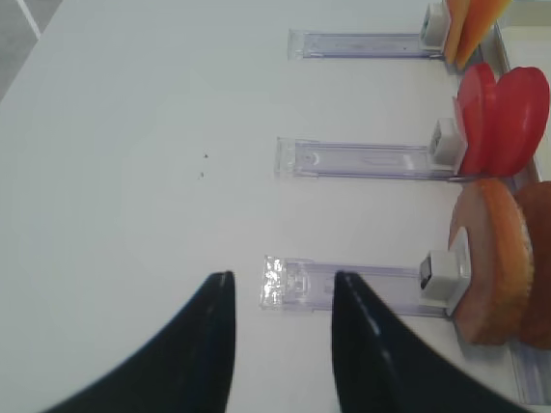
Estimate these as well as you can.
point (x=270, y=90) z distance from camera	45 cm.
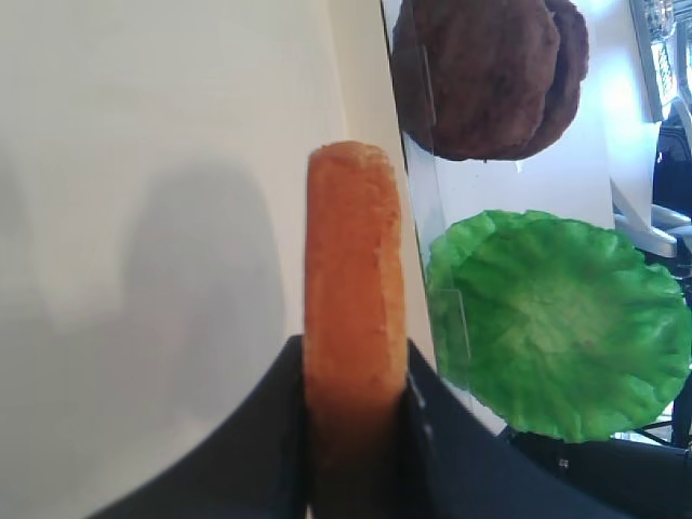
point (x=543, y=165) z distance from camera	46 cm.
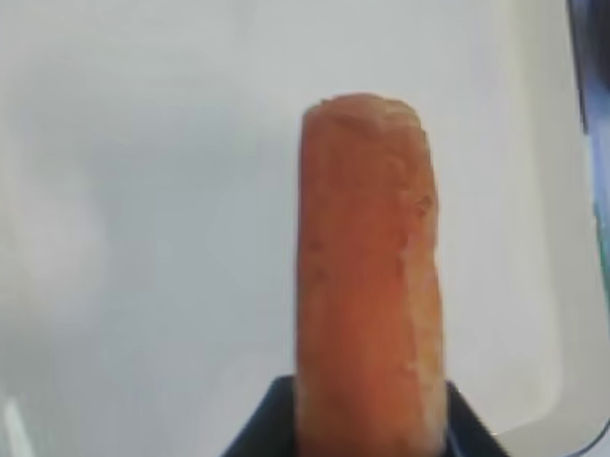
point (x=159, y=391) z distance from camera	28 cm.
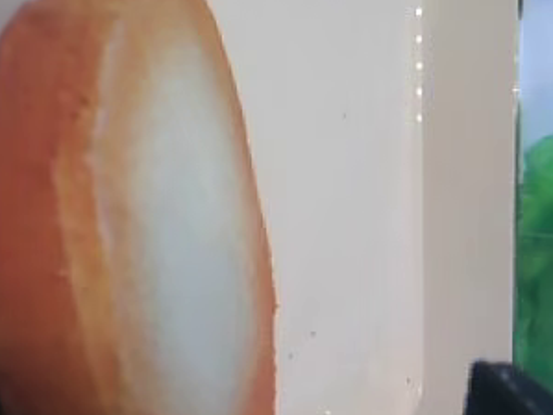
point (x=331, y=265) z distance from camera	24 cm.
